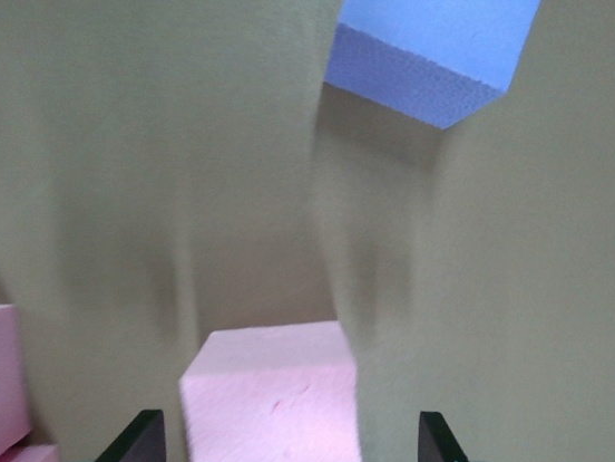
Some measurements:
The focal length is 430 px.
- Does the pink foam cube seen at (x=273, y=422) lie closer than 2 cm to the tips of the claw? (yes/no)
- No
